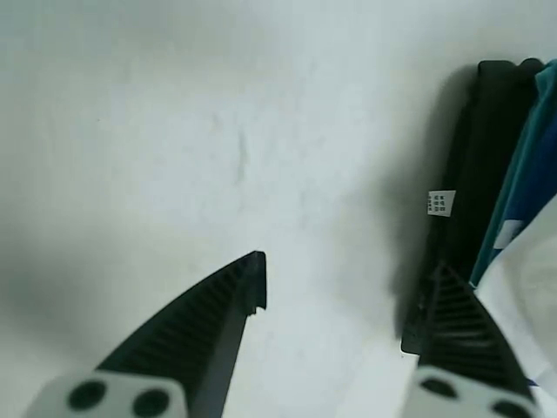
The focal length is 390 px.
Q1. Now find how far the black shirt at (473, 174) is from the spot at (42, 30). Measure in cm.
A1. The distance is about 23.3 centimeters.

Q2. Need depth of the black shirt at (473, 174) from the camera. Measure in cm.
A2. About 20.0 centimeters.

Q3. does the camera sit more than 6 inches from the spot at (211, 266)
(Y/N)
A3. Y.

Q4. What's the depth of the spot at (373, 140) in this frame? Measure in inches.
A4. Approximately 8.7 inches.

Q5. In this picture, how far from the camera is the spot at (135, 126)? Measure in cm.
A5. It's 21.5 centimeters away.

